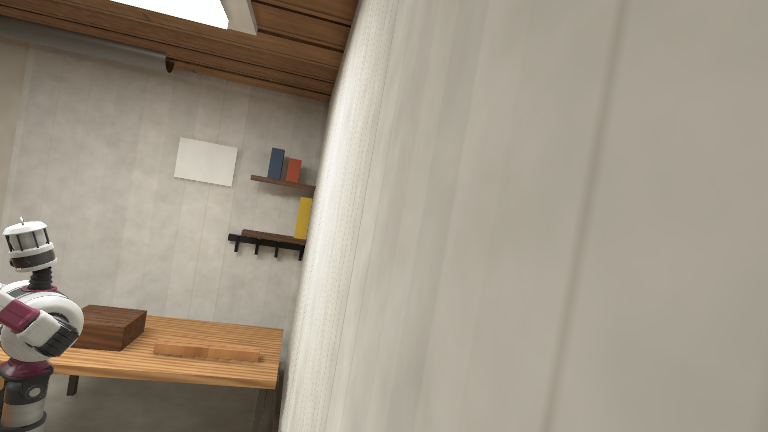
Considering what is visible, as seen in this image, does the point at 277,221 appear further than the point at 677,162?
Yes

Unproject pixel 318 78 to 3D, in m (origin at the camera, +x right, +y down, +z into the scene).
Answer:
(-0.575, -1.207, 3.449)

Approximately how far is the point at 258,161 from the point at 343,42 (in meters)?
1.92

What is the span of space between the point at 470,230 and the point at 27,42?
198.26 inches

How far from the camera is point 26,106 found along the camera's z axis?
365.2 centimetres

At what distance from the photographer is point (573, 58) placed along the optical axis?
0.19 meters

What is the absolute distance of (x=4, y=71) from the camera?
142.55 inches

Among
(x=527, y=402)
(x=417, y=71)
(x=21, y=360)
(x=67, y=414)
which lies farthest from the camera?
(x=67, y=414)

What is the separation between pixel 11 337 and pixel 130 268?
9.486 feet

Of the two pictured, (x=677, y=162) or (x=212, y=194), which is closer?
(x=677, y=162)

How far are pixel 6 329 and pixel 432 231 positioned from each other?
165.0 centimetres

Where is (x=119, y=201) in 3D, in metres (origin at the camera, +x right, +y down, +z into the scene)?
(-2.591, -0.142, 3.849)

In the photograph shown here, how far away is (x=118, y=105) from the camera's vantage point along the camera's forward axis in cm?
380.6

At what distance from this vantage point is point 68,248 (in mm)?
3780

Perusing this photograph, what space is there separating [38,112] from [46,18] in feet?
3.25

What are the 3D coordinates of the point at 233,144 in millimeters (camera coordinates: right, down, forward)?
(-1546, -735, 4036)

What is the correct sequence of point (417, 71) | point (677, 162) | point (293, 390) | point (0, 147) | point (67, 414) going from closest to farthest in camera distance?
point (677, 162), point (417, 71), point (293, 390), point (67, 414), point (0, 147)

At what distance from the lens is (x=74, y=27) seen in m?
3.21

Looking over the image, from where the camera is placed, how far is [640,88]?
147 mm

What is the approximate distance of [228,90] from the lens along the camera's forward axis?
400.1 centimetres

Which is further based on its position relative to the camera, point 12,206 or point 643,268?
point 12,206

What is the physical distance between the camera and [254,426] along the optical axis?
2.67 meters

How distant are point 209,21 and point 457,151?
2555 mm
